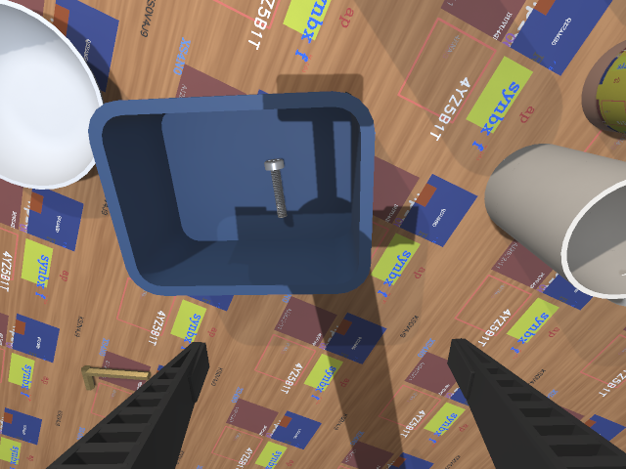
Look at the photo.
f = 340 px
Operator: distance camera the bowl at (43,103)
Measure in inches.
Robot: 10.4 in
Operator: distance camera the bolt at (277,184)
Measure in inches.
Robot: 10.7 in
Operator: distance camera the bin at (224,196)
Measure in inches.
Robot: 11.4 in
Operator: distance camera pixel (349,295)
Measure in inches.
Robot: 12.9 in
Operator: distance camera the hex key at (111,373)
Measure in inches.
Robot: 14.6 in
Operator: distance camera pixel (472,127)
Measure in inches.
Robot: 10.3 in
